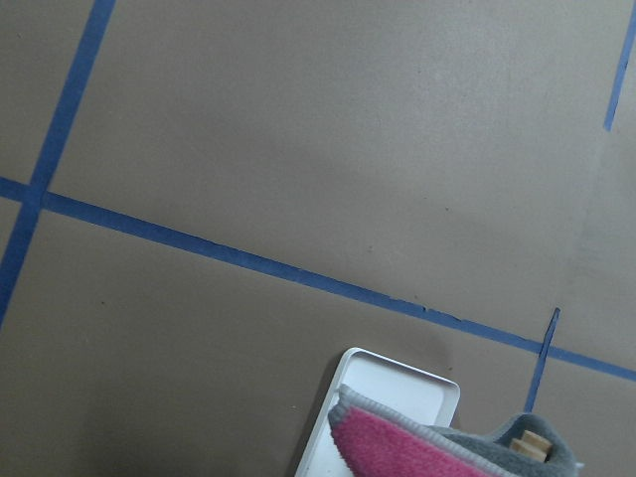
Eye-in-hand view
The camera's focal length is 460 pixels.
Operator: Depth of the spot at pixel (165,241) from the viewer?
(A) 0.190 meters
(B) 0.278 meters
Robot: (B) 0.278 meters
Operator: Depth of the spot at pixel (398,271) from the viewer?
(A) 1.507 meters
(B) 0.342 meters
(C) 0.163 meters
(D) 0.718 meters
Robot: (B) 0.342 meters
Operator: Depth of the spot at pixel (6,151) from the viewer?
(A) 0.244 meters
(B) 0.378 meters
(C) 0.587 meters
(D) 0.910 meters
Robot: (A) 0.244 meters
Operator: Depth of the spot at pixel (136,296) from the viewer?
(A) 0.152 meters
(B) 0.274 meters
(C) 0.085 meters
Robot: (B) 0.274 meters
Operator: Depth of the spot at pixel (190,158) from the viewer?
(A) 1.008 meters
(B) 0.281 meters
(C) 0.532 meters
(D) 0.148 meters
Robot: (B) 0.281 meters
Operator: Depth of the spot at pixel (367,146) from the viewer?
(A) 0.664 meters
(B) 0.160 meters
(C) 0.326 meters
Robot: (C) 0.326 meters
